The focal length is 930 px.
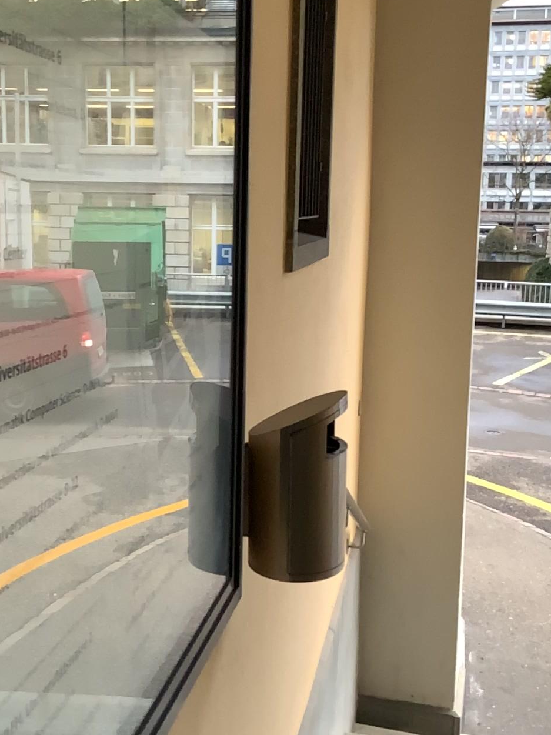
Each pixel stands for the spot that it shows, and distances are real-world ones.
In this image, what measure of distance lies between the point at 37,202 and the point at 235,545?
0.94 metres

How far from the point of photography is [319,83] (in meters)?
2.68

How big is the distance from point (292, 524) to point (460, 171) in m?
2.62

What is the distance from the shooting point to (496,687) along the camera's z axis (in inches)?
189

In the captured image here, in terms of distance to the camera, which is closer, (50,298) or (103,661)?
(50,298)

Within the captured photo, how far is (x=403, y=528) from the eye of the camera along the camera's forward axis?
4.20 m

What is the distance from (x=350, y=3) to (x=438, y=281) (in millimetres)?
1474

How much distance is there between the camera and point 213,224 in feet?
4.31

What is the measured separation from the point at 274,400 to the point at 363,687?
2.62 meters

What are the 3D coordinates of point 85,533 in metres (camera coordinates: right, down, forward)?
(-0.18, 0.16, 0.91)

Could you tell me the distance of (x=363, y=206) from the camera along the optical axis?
4.01m

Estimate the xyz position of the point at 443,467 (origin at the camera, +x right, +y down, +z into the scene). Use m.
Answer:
(0.74, 0.44, 4.16)

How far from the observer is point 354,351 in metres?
3.33

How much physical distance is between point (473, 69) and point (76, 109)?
11.0 feet

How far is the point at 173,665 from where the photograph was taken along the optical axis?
1.20m

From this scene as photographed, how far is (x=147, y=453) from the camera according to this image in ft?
3.56

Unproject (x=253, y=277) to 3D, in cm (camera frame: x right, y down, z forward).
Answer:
(-4, -17, 178)

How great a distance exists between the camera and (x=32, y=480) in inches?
31.0

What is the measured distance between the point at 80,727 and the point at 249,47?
4.12 feet
